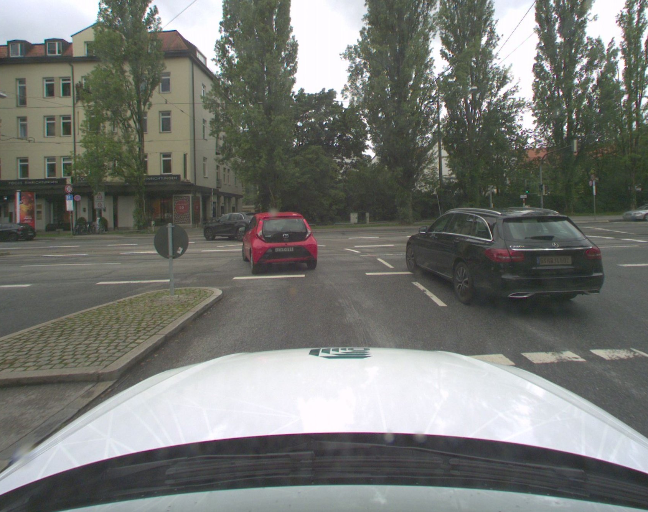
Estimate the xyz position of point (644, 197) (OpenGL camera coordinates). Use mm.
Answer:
(34168, 6153, -38170)

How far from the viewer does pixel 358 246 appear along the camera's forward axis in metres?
14.3

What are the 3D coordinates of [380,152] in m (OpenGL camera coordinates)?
(4.86, 8.71, -30.74)

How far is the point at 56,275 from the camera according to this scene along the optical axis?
10.1 m

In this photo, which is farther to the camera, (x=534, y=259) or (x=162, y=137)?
(x=162, y=137)

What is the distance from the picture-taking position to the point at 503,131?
39888 mm

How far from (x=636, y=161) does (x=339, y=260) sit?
42068 millimetres

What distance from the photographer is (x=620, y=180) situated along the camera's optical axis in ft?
131

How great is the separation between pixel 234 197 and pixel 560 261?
179 feet

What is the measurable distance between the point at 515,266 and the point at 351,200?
3488 centimetres

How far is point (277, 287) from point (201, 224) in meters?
33.6

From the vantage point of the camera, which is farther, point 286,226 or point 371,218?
point 371,218

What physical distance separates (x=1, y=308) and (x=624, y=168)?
4973cm

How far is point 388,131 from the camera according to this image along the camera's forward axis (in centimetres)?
2714

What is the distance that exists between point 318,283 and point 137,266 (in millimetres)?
6461

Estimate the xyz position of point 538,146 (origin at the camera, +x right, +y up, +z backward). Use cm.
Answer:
(2306, 1159, -3816)

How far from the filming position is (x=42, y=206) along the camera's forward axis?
39.5 metres

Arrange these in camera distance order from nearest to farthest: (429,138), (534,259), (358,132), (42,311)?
(534,259) → (42,311) → (429,138) → (358,132)

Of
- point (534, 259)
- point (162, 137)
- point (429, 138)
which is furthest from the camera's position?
point (162, 137)

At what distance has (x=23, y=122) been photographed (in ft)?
127

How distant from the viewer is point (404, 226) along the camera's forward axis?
2968cm

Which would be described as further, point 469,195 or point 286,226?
point 469,195

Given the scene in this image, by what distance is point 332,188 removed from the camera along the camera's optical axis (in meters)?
41.2
